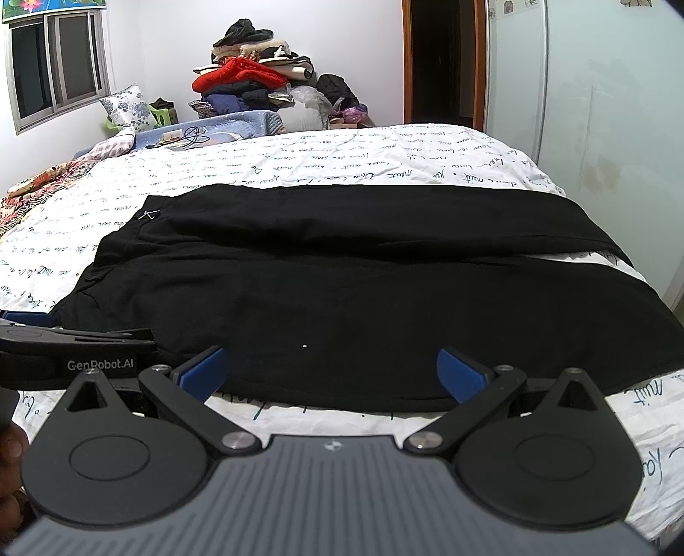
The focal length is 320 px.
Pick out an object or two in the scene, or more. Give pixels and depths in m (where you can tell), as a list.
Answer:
- pants [364,300]: 0.258 m
- wardrobe door [599,107]

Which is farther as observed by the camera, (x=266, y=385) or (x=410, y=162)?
(x=410, y=162)

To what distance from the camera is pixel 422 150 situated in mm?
610

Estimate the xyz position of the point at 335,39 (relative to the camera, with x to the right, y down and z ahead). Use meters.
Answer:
(-0.014, -2.038, 2.219)

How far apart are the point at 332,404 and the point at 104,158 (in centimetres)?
176.0

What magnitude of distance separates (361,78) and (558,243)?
107.66 inches

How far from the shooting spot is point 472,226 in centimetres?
31.7

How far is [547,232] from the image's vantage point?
0.964 feet

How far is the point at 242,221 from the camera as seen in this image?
1.122ft

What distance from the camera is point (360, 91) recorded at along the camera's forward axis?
2.504m

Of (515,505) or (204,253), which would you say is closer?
(515,505)

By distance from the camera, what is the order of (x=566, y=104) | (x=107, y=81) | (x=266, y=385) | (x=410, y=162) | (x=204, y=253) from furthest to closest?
(x=107, y=81)
(x=566, y=104)
(x=410, y=162)
(x=204, y=253)
(x=266, y=385)

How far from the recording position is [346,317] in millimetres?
244

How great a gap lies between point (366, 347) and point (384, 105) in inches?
112.28

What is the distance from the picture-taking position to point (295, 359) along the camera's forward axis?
0.213 metres

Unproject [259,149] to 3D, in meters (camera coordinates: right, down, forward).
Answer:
(-0.191, -0.305, 0.723)

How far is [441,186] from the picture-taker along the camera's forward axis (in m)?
0.420
